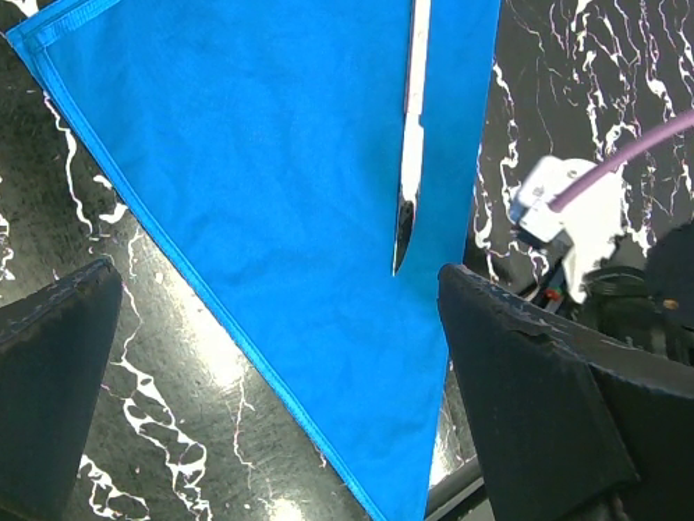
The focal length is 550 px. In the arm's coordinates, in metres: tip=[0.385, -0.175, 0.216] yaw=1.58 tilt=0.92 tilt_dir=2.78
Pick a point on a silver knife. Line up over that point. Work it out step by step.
Silver knife: at (413, 142)
Going straight down, the gripper lands at: (142, 224)
Gap right in the picture ≈ 0.199 m
Gap up in the picture ≈ 0.057 m
Picture right, in the arm's axes = (cos(yaw), sin(yaw)) = (cos(1.58), sin(1.58)) = (-0.009, 1.000)
Picture up, in the arm's axes = (-sin(yaw), cos(yaw)) = (-1.000, -0.009)
Move = gap right · picture right + gap up · picture up = 0.199 · (-0.009, 1.000) + 0.057 · (-1.000, -0.009) = (-0.059, 0.198) m
Target = tip + move = (0.385, -0.175) + (-0.059, 0.198) = (0.326, 0.023) m
Distance to move = √((-0.059)² + 0.198²) = 0.207 m
Lined up to begin with (within 0.02 m)? 0.207 ≥ 0.02, so no
